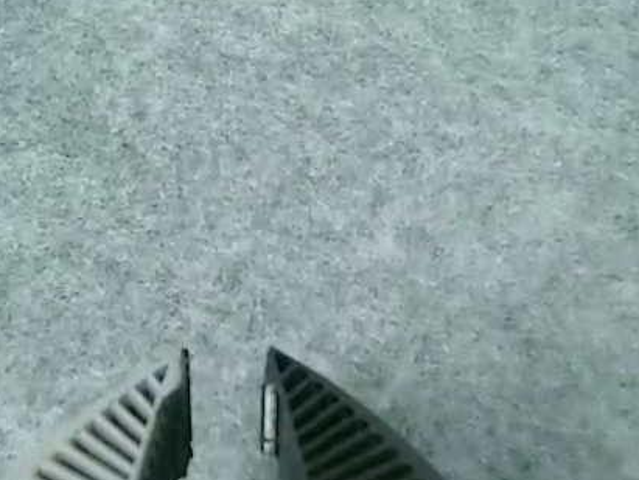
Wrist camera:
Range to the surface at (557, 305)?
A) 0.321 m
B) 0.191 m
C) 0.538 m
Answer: B
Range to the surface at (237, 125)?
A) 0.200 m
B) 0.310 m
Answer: A
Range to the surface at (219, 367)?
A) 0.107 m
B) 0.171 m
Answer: B
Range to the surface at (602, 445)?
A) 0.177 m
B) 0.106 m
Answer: A
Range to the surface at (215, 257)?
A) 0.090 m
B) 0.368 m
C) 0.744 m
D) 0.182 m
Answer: D
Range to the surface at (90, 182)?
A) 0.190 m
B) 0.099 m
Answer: A
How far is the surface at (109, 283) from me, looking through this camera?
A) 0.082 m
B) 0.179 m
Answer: B
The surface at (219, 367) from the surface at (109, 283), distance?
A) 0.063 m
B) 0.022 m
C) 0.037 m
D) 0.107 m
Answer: C
